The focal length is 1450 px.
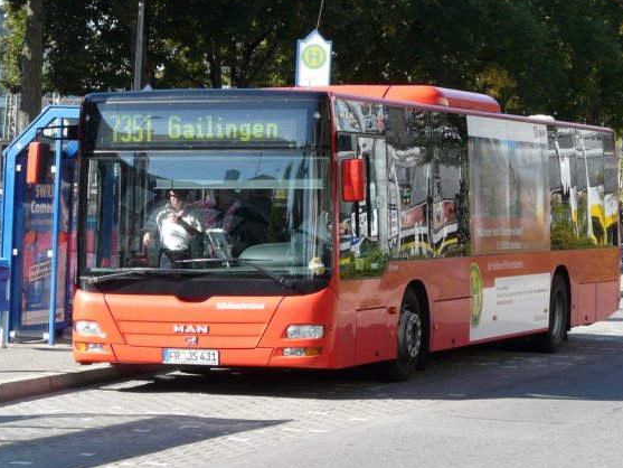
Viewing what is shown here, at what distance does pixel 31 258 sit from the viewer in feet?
52.6

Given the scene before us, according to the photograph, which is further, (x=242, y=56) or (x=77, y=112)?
(x=242, y=56)

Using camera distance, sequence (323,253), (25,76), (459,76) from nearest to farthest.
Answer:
(323,253) < (25,76) < (459,76)

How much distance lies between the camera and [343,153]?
1295 centimetres

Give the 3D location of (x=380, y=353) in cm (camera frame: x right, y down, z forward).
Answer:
(65, 112, 1371)

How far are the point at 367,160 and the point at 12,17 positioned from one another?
86.1ft

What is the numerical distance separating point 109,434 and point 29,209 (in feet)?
19.3

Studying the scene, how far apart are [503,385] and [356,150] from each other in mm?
3029

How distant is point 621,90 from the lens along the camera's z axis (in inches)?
2452

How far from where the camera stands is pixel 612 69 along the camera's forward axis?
56.0 meters

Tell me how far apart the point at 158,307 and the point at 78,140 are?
5.85 feet

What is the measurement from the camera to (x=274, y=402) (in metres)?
12.8

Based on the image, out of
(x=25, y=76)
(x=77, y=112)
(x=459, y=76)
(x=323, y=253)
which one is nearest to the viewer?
(x=323, y=253)

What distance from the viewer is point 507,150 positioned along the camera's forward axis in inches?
670

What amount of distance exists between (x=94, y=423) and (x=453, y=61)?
111 ft

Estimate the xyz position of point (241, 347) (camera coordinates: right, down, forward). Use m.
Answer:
(-0.62, 1.00, 12.80)

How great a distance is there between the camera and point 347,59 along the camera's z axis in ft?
130

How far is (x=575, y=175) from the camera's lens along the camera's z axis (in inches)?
758

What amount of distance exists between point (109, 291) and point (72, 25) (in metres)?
23.1

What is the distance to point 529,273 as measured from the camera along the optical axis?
1748 centimetres

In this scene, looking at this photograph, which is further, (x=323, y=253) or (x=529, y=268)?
(x=529, y=268)

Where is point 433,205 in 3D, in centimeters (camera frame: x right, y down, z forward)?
(125, -29, 1488)

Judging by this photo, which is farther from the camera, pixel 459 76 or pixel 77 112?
pixel 459 76
